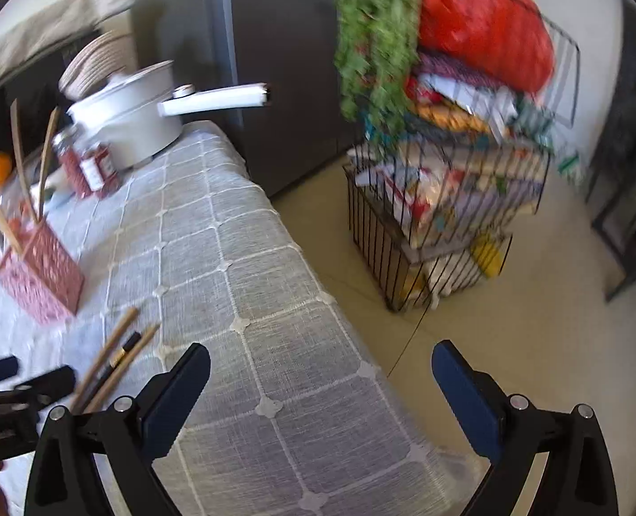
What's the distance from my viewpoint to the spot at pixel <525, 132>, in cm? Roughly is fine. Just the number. 28
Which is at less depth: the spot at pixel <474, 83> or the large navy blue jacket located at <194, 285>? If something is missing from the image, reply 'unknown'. unknown
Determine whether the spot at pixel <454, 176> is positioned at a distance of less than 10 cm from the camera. nope
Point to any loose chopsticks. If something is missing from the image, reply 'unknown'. <114, 359>
